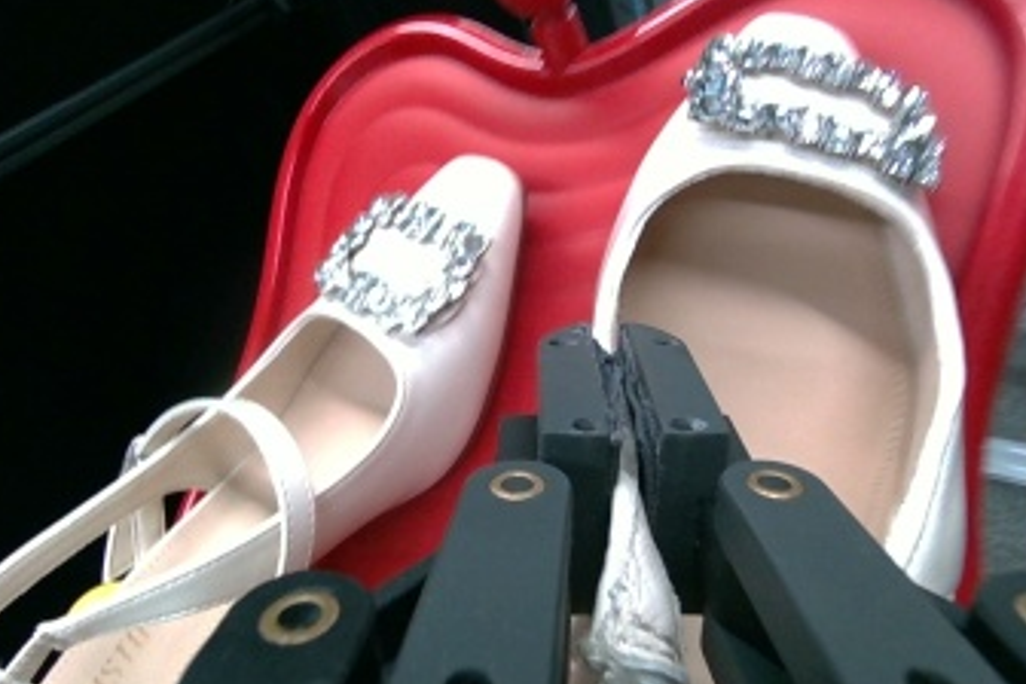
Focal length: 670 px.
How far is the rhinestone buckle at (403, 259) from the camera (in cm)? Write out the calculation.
Actual span ≈ 4.1 cm
Endpoints: (371, 319), (432, 206)
Apparent span = √((432 - 371)² + (319 - 206)²) = 128 px
Distance = focal length · actual span / apparent span = 670 · 4.1 / 128 = 21.5 cm
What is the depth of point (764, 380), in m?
0.17
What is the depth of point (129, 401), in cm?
103.0
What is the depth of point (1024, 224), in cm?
15.3
